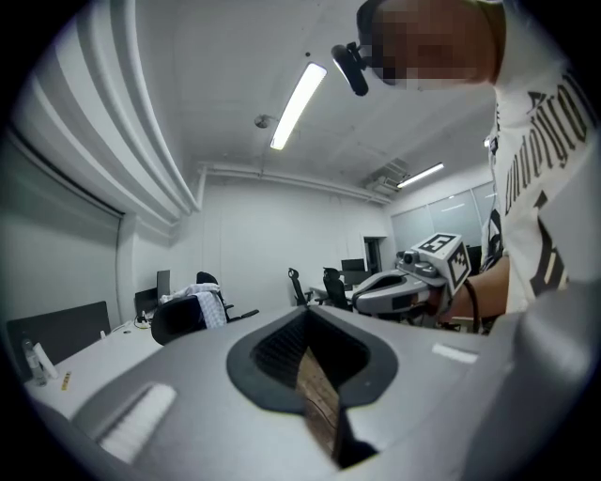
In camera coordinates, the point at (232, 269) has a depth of 7 ft.
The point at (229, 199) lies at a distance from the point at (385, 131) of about 10 ft.
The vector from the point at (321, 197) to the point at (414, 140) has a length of 8 ft.
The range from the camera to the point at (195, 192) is 6 ft.
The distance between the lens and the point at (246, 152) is 7 ft.
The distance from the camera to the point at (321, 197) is 10 ft.
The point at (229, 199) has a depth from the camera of 8 ft.
